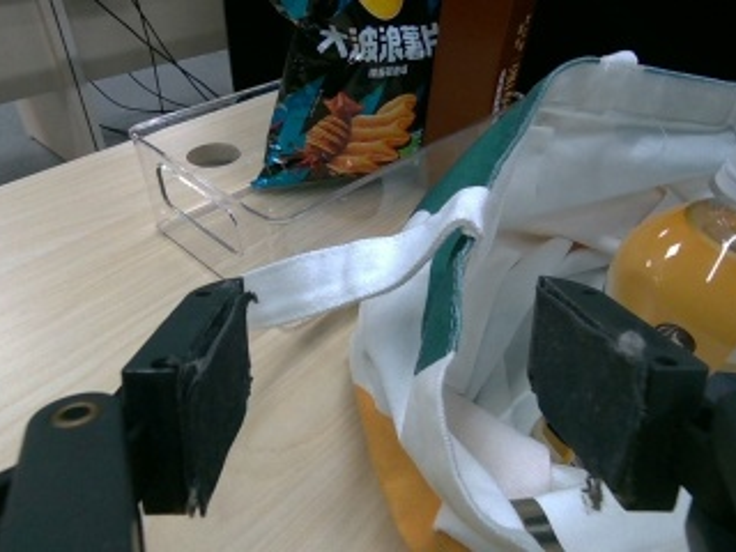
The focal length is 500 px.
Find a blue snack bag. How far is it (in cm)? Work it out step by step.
Pixel: (350, 109)
Endpoints: (282, 87), (426, 102)
Apparent size = sqrt((426 - 282)**2 + (102 - 87)**2) = 145 px
Physical size ~ 10.6 cm
Distance from the camera = focal length * physical size / apparent size = 500 * 10.6 / 145 = 36.6 cm
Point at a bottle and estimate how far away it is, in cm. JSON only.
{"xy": [723, 272], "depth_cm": 13.5}
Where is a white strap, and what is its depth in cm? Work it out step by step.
Pixel: (332, 277)
Endpoints: (362, 241), (381, 290)
Apparent size = sqrt((381 - 362)**2 + (290 - 241)**2) = 53 px
Physical size ~ 1.5 cm
Distance from the camera = focal length * physical size / apparent size = 500 * 1.5 / 53 = 14.2 cm
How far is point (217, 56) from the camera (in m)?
1.976
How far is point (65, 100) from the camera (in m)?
1.477
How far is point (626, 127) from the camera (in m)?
0.290
